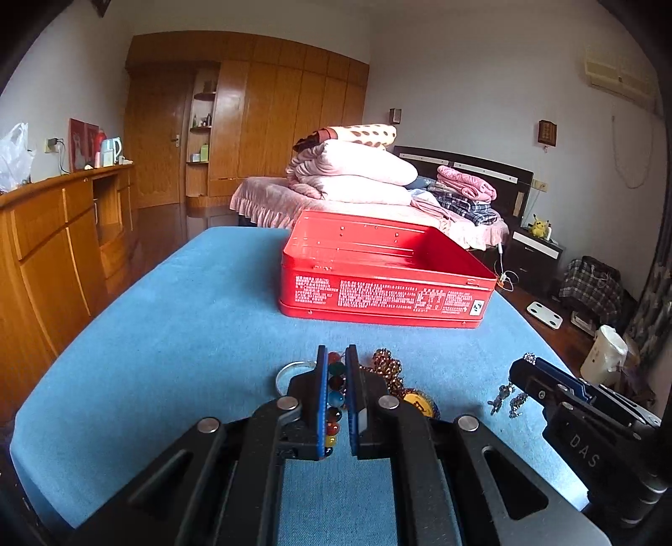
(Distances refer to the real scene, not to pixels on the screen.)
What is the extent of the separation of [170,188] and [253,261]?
3.670 metres

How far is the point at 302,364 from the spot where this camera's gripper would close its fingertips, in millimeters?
85

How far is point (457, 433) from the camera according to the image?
61 millimetres

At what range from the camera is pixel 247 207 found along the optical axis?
1.918 metres

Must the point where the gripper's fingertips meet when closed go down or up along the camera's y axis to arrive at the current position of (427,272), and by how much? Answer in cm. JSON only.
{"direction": "up", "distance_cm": 4.9}

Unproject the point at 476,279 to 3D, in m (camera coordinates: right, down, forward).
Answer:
(0.153, -0.007, 0.253)

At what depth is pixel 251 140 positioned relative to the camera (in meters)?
2.885

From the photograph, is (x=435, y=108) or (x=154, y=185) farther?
(x=154, y=185)

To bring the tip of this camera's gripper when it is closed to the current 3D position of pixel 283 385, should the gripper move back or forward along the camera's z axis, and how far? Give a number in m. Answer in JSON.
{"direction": "forward", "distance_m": 0.054}

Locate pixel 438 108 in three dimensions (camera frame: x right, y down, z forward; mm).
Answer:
(1246, -2162, 2412)

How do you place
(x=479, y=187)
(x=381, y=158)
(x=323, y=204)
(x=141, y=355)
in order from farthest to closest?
1. (x=479, y=187)
2. (x=381, y=158)
3. (x=323, y=204)
4. (x=141, y=355)

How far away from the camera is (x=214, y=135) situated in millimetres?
2590

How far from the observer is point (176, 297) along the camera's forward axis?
0.267 m

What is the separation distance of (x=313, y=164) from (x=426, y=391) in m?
1.265

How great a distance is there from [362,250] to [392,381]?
1.025 feet

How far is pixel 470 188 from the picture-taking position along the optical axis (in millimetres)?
1570

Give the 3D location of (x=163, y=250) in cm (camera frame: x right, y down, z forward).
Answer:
(-137.2, -28.7, 170.2)

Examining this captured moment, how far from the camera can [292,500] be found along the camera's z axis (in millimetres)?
106

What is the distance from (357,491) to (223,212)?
11.213 ft

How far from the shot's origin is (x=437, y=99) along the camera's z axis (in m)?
2.384

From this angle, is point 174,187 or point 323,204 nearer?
point 323,204

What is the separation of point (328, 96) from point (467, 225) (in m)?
3.016

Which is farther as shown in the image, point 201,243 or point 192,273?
point 201,243

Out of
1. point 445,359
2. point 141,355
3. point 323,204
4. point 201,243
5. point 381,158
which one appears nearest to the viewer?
point 141,355

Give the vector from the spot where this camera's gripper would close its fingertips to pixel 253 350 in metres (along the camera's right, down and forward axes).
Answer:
(-0.073, 0.021, 0.084)

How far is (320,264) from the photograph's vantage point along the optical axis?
0.790 feet

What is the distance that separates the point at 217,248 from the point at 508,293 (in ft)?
6.532
